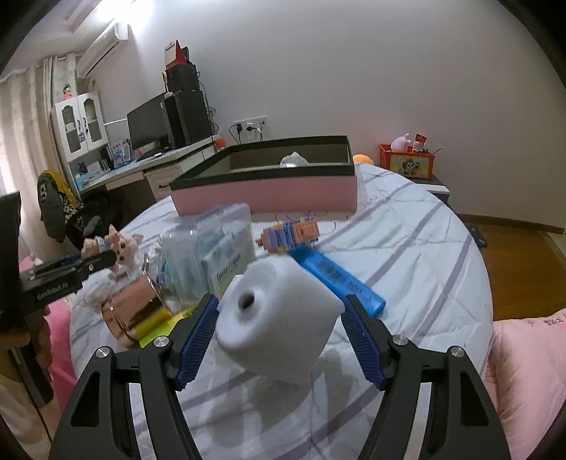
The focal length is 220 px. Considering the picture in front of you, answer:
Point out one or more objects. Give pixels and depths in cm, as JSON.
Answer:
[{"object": "white block", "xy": [276, 311], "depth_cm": 8.4}, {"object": "pink box", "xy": [268, 191], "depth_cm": 27.4}]

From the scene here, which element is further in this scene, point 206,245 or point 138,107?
point 138,107

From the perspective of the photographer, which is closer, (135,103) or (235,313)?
(235,313)

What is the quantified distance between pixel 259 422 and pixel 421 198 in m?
0.31

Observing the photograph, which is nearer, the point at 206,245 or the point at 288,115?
the point at 206,245

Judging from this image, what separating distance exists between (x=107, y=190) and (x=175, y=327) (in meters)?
2.25

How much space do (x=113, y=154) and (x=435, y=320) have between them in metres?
2.64

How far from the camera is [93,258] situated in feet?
0.53

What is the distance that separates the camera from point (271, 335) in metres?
0.08

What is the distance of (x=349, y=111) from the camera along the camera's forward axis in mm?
1134

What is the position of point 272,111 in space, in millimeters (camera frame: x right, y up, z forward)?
(-38, 862, 1250)

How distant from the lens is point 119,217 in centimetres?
159.6

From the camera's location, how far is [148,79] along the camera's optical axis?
1.21 metres

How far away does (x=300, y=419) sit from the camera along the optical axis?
8.7 centimetres

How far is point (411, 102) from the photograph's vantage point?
0.97 metres

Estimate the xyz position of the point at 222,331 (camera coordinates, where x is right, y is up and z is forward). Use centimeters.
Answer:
(-2.5, -4.0, 9.1)

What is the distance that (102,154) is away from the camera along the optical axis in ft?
5.58

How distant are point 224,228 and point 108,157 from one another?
2.58m
